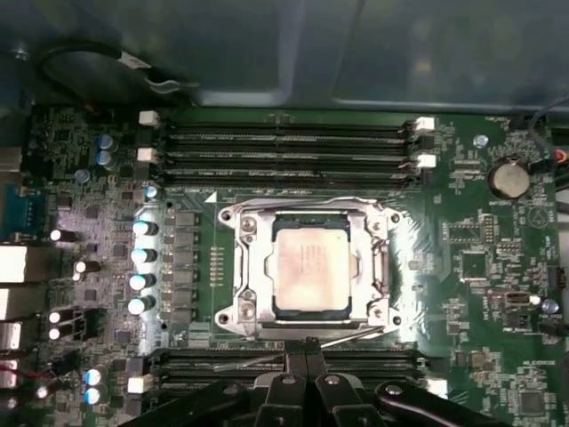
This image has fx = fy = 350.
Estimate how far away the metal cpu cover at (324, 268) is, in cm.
18.8
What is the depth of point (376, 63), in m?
0.16
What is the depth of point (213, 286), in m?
0.19
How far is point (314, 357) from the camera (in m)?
0.14
